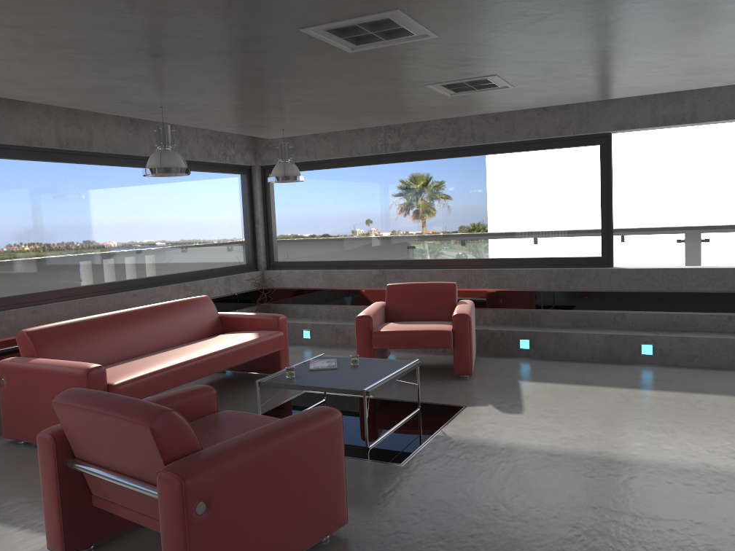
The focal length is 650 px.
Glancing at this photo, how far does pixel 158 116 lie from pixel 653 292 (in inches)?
211

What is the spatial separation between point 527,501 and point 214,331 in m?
4.21

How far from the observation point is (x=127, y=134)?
7.03m

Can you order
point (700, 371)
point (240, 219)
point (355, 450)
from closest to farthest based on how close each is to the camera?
point (355, 450) → point (700, 371) → point (240, 219)

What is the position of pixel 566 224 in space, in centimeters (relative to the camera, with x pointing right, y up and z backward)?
(231, 60, -751)

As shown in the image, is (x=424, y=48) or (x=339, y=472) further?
(x=424, y=48)

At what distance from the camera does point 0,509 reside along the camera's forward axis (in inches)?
153

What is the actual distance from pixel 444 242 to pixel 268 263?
267 cm

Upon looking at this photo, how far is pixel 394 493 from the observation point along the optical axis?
12.6 ft

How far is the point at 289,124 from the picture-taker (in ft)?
21.9

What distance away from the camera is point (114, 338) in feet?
19.0

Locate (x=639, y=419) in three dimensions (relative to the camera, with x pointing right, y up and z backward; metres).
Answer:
(2.10, -1.11, -4.99)

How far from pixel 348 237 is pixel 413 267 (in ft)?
3.47

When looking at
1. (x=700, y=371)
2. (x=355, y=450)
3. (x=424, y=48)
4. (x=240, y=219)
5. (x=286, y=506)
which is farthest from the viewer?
(x=240, y=219)

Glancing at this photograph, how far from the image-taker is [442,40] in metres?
3.72

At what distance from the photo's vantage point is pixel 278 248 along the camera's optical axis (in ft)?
30.6

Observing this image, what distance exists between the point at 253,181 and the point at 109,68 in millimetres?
5157

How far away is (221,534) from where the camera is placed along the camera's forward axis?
2695 mm

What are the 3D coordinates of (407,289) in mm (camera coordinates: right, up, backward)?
(457, -160, -7304)

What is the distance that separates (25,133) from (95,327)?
1950 mm

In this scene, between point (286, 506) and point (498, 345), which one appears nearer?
point (286, 506)

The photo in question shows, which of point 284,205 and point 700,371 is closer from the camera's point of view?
point 700,371

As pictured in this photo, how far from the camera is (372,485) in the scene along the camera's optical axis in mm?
3983
